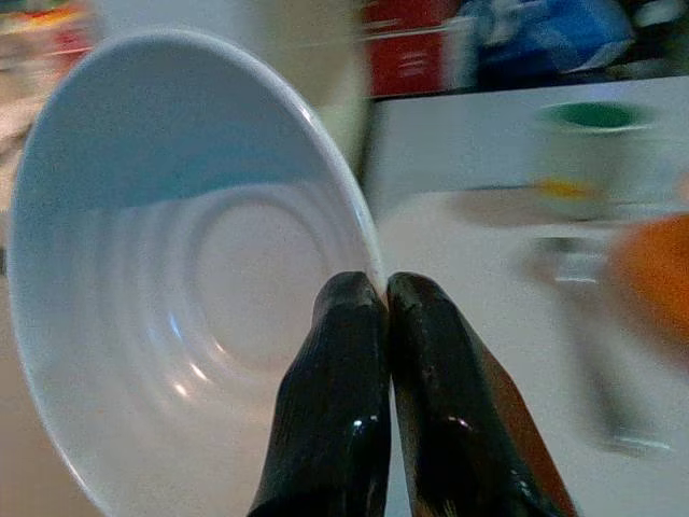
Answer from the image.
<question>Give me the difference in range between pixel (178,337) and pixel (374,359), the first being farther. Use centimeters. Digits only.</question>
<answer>11</answer>
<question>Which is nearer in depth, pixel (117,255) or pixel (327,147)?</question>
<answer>pixel (327,147)</answer>
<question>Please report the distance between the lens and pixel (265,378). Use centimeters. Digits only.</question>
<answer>16</answer>
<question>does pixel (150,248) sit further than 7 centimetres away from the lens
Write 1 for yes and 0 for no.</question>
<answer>1</answer>
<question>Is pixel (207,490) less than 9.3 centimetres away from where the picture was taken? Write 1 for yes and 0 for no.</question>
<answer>0</answer>
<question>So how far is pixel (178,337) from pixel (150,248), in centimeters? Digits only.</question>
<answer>4</answer>
